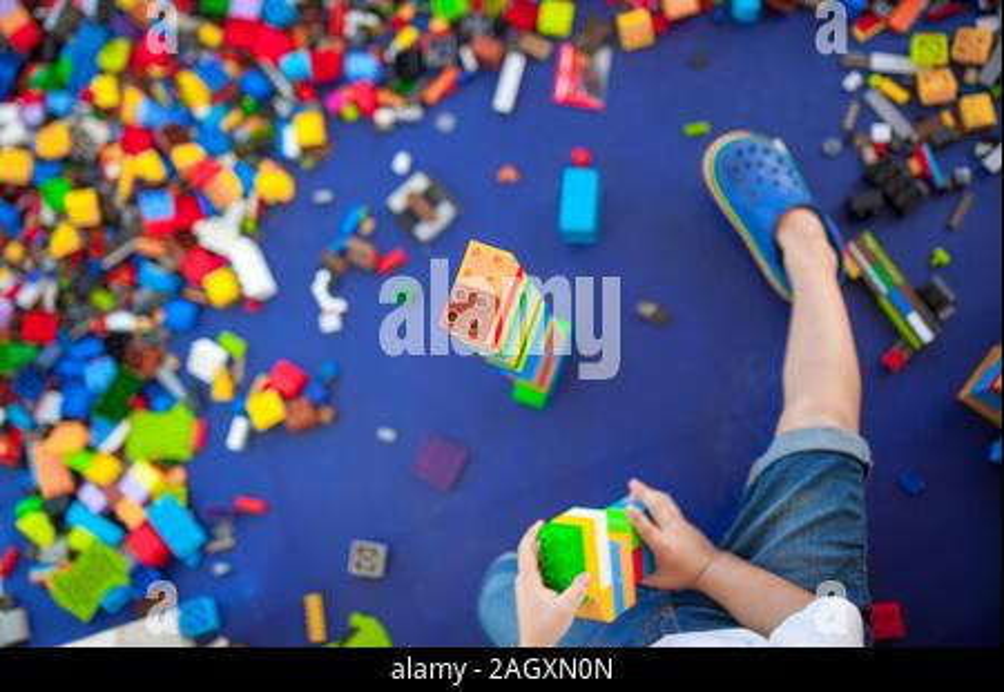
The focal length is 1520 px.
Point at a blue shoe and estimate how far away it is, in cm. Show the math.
Pixel: (761, 197)
Endpoints: (728, 135), (790, 298)
Apparent size = √((790 − 728)² + (298 − 135)²) = 174 px
True size ≈ 15.7 cm
Distance from the camera = focal length × true size / apparent size = 1520 × 15.7 / 174 = 137.1 cm
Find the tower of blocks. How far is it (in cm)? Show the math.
Pixel: (507, 322)
Endpoints: (467, 248), (552, 391)
Apparent size = √((552 − 467)² + (391 − 248)²) = 166 px
True size ≈ 11.1 cm
Distance from the camera = focal length × true size / apparent size = 1520 × 11.1 / 166 = 101.6 cm
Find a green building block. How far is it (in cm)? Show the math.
Pixel: (90, 581)
Endpoints: (61, 606), (119, 554)
Apparent size = √((119 − 61)² + (606 − 554)²) = 78 px
True size ≈ 7.0 cm
Distance from the camera = focal length × true size / apparent size = 1520 × 7.0 / 78 = 136.4 cm
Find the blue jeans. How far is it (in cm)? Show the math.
Pixel: (764, 532)
Endpoints: (496, 644), (862, 492)
Apparent size = √((862 − 496)² + (644 − 492)²) = 396 px
True size ≈ 31.1 cm
Distance from the camera = focal length × true size / apparent size = 1520 × 31.1 / 396 = 119.4 cm
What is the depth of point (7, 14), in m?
1.447
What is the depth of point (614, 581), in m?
1.113
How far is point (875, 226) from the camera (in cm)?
139.3
